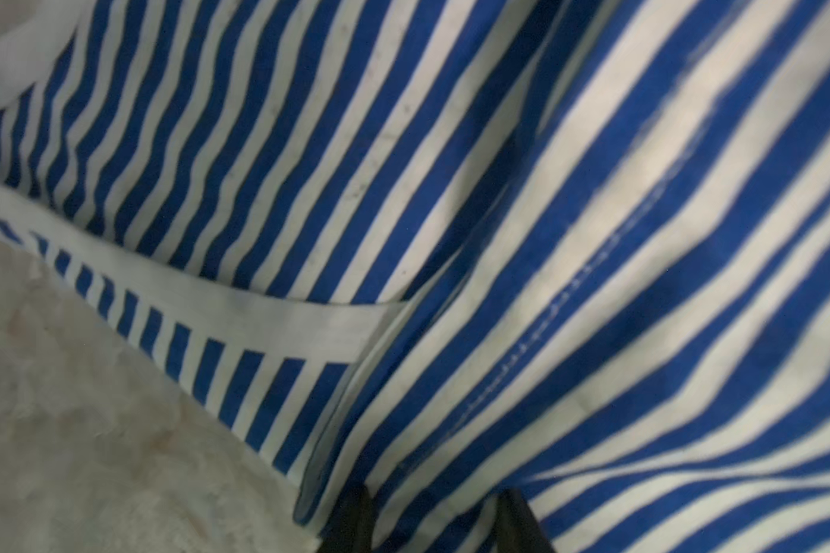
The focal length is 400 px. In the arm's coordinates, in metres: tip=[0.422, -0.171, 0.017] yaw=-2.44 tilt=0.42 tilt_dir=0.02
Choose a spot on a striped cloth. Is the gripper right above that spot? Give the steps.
Striped cloth: at (548, 189)
Where the gripper would land: (424, 506)
Offset right in the image ≈ 0.023 m
Offset up in the image ≈ 0.068 m
Image right, in the arm's axes = (cos(yaw), sin(yaw)) = (cos(-2.44), sin(-2.44)) = (-0.764, -0.645)
Image up, in the arm's axes = (-sin(yaw), cos(yaw)) = (0.645, -0.764)
Move = offset right × image right + offset up × image up = 0.023 × (-0.764, -0.645) + 0.068 × (0.645, -0.764) = (0.026, -0.067) m
Goal = tip + move = (0.422, -0.171) + (0.026, -0.067) = (0.448, -0.238) m
Length of the move = √(0.026² + (-0.067)²) = 0.072 m
Lined up (within 0.02 m)? 0.072 ≥ 0.02, so no
